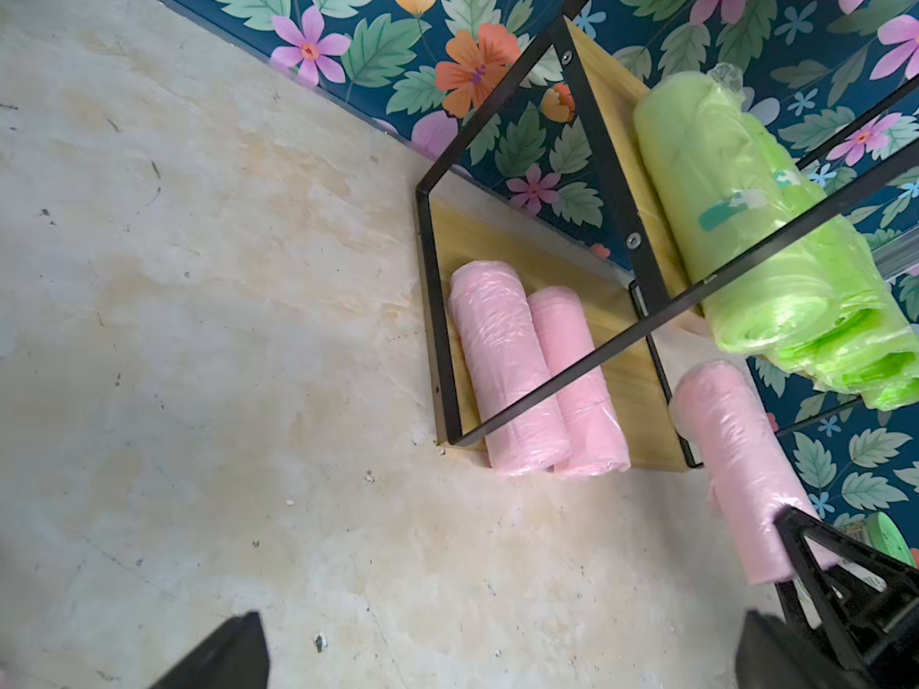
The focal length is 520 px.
Q: Am I supposed to move up or down in my camera frame to point at the light green roll seen at 732,188?
A: up
Q: Measured only along the gripper's pointing direction, how far away from the fingertips is the pale pink roll seen at 596,437 in mm?
A: 226 millimeters
Q: how much further does the gripper need to advance to be level with the light green roll seen at 732,188
Answer in mm.
A: 182 millimeters
